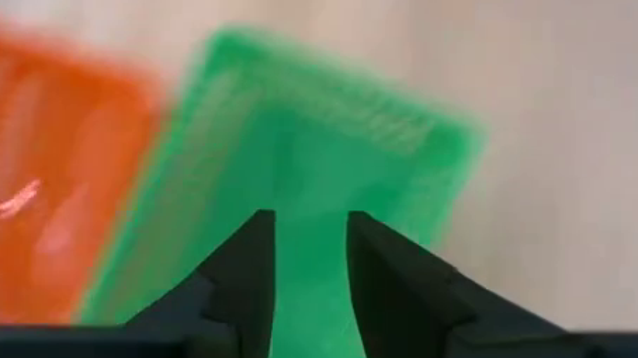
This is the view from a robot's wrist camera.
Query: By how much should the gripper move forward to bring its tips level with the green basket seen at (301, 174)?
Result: approximately 11.7 cm
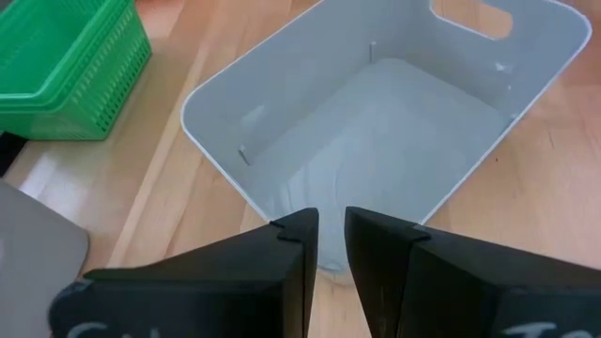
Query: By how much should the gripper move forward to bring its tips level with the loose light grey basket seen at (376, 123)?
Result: approximately 15.3 cm
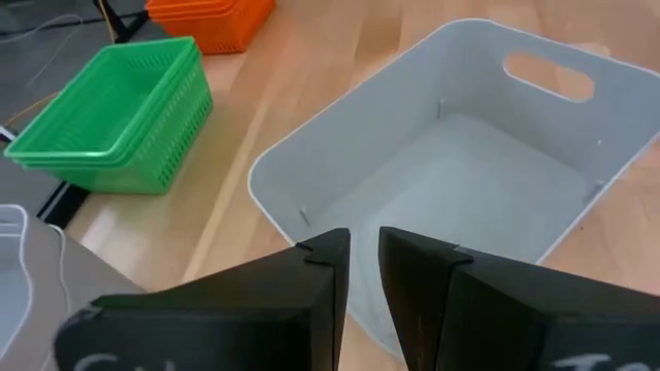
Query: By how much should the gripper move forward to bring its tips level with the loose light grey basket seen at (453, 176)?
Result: approximately 15.2 cm
